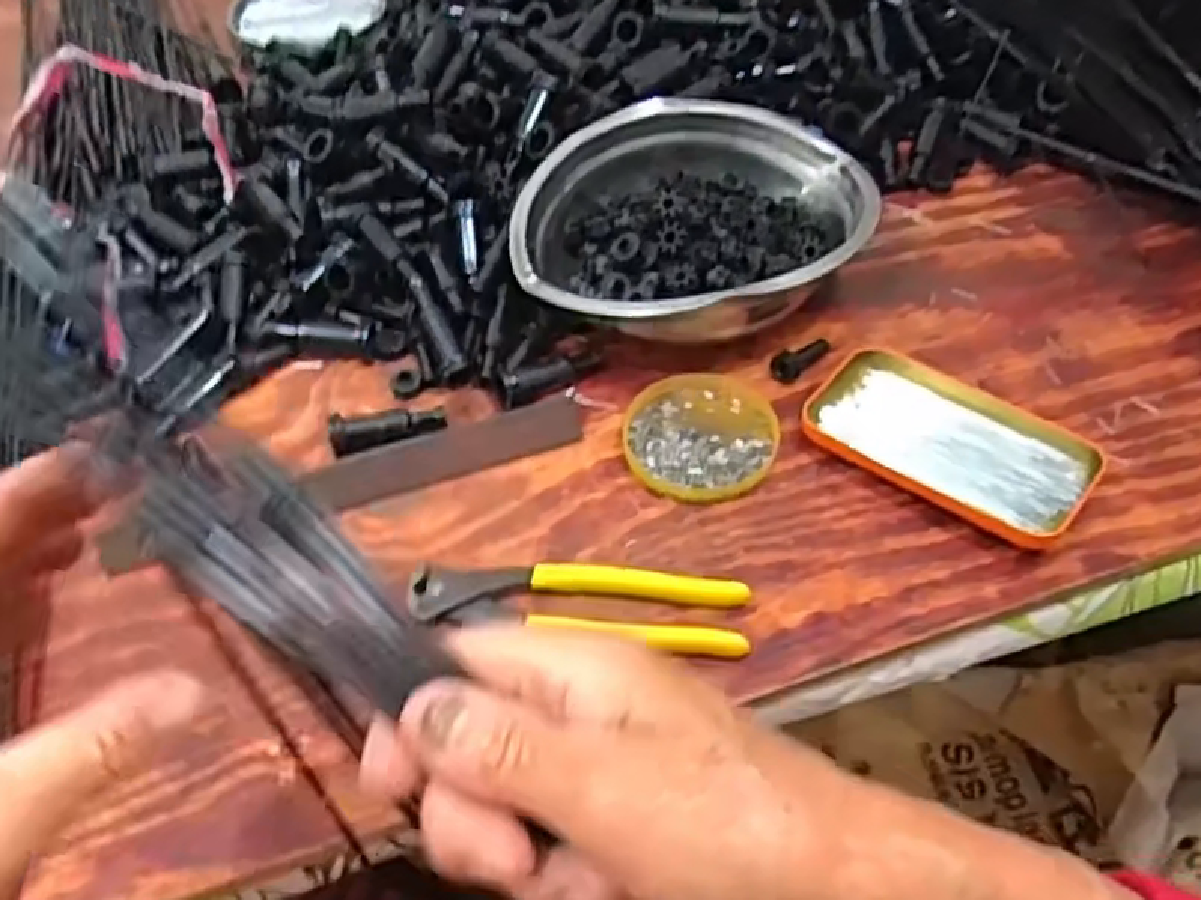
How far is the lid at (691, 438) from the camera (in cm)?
56.9
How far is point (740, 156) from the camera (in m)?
0.593
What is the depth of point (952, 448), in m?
0.538
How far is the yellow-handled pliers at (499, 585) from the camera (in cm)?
50.1
